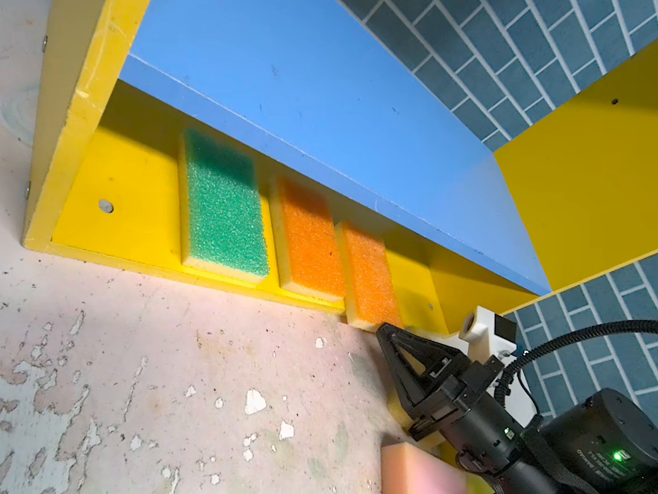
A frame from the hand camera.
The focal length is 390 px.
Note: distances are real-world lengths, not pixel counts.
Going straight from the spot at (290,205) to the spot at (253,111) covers 18 centimeters.
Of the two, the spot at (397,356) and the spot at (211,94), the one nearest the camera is the spot at (211,94).
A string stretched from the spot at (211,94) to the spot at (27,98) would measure 19 centimeters.
